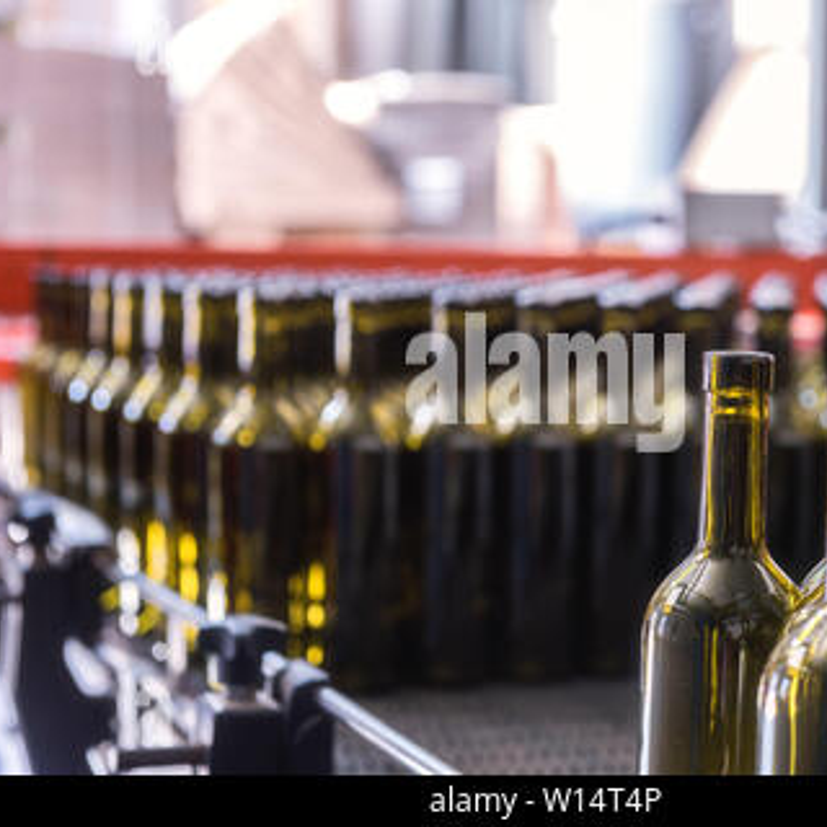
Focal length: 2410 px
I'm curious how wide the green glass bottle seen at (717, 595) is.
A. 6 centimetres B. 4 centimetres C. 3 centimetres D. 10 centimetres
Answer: A
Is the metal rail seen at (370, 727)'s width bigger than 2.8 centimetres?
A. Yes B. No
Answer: B
